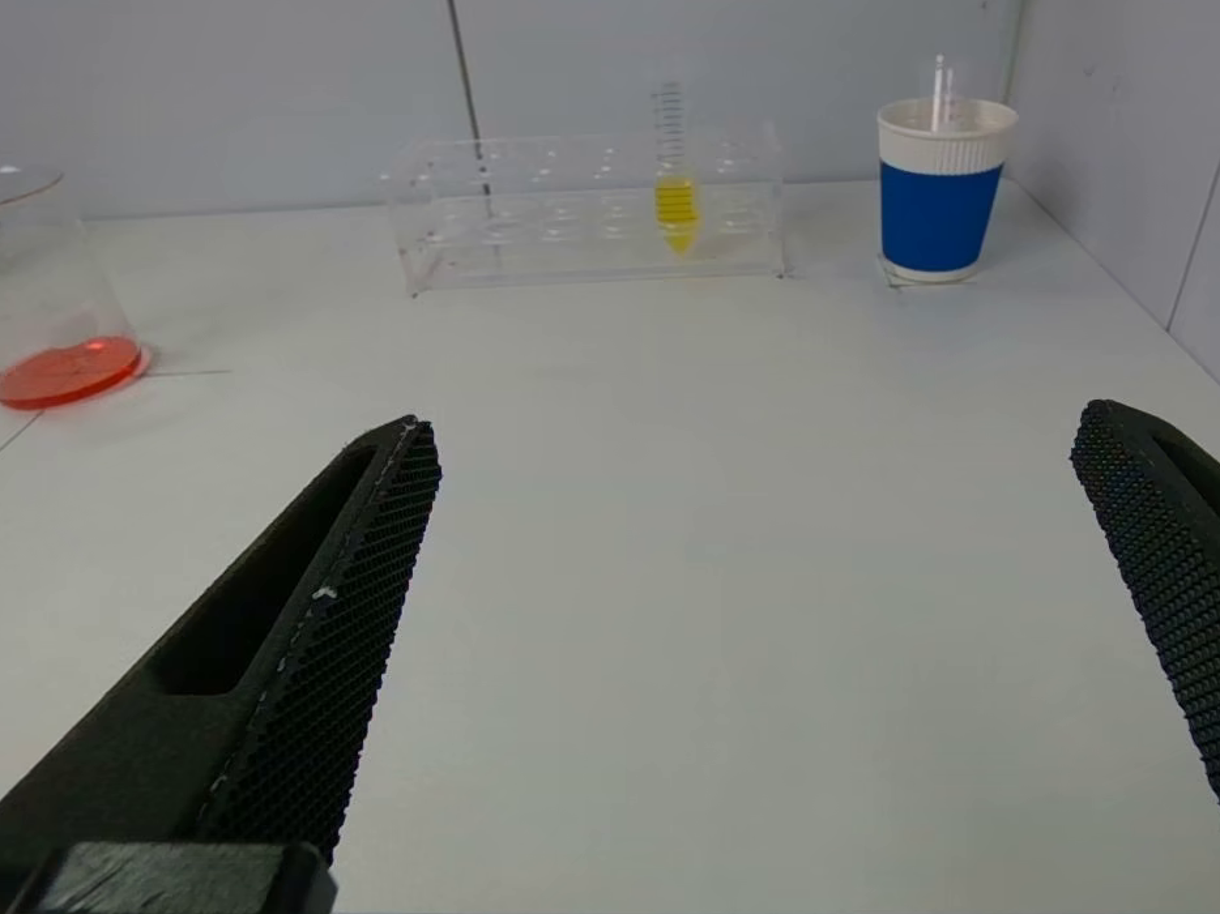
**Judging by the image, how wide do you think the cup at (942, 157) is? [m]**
approximately 0.063 m

